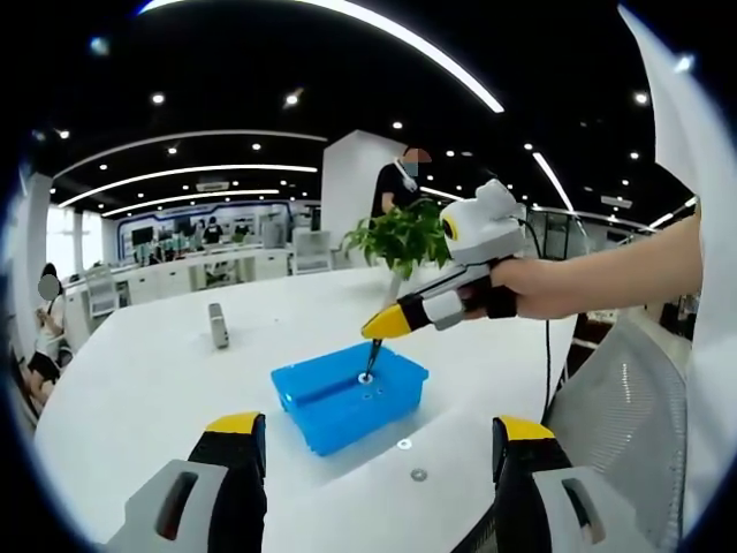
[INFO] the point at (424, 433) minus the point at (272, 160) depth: -3.75m
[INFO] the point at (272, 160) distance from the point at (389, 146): 2.59m
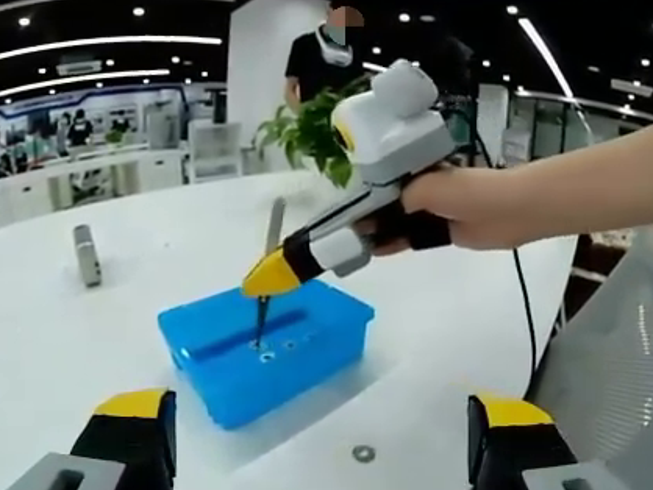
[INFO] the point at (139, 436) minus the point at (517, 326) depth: -0.28m
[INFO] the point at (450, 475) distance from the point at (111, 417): 0.21m
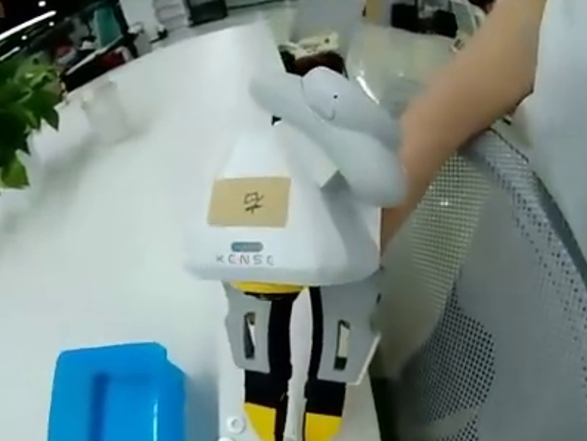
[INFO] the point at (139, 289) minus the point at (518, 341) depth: 0.14m
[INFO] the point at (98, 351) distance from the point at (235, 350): 0.14m
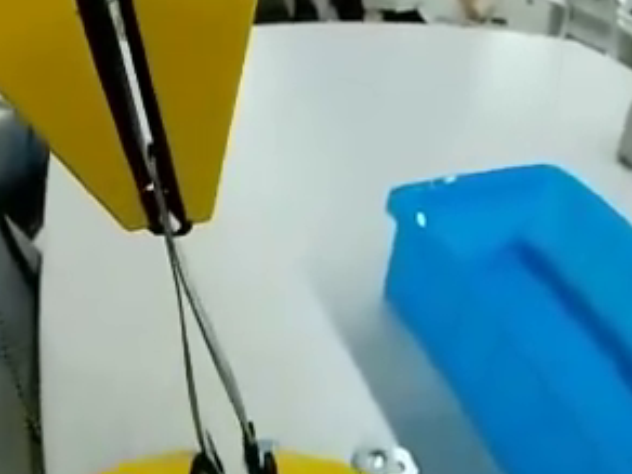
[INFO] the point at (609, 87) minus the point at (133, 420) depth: 0.48m
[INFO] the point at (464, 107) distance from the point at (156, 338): 0.38m
